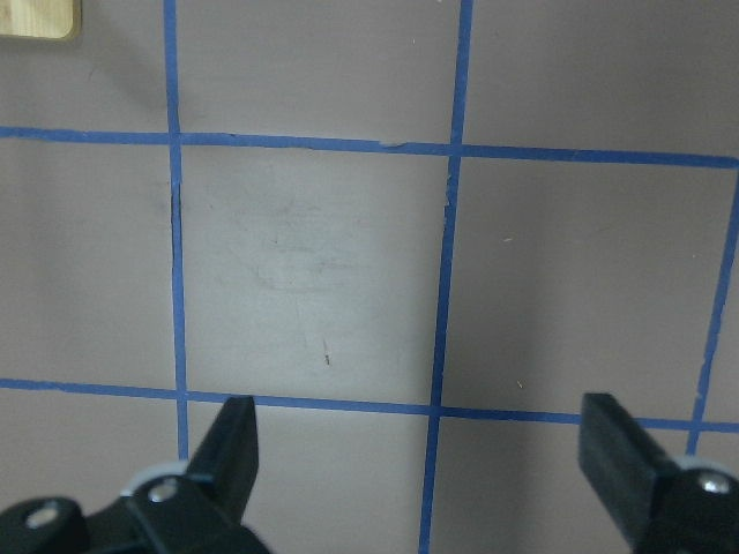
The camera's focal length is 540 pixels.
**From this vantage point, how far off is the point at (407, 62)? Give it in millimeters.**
Depth: 439 millimeters.

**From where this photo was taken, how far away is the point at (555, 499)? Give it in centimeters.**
Approximately 51.6 centimeters.

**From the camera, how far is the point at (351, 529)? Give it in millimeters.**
About 532 millimeters.

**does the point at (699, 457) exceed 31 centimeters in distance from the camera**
Yes

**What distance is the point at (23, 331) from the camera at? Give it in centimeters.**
The depth is 50.2 centimeters.

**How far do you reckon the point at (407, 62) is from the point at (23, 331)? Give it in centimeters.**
42.4 centimeters

